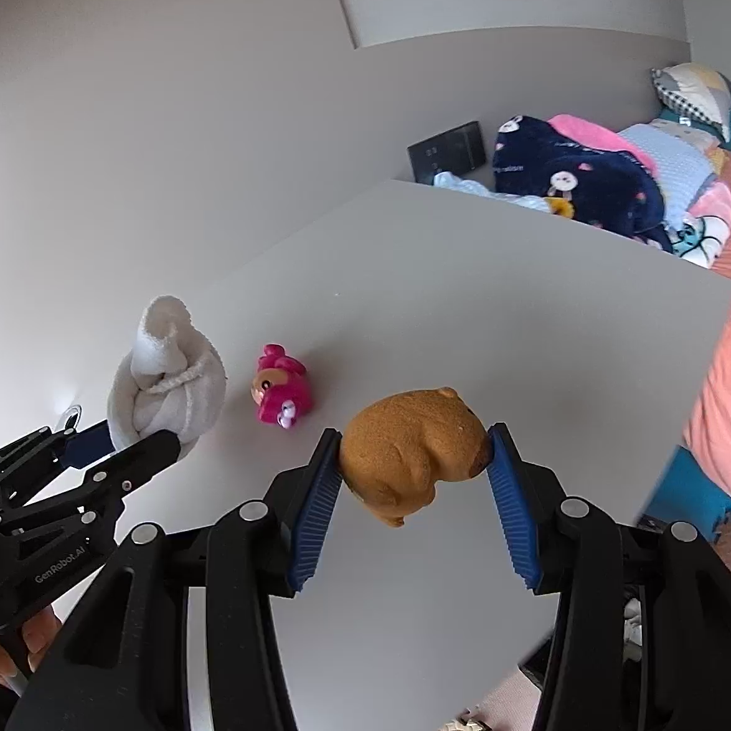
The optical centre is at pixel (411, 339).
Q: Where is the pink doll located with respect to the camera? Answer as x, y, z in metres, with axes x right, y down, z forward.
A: -0.086, 0.030, 0.235
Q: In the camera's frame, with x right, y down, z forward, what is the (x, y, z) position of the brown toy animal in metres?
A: 0.000, 0.027, 0.106
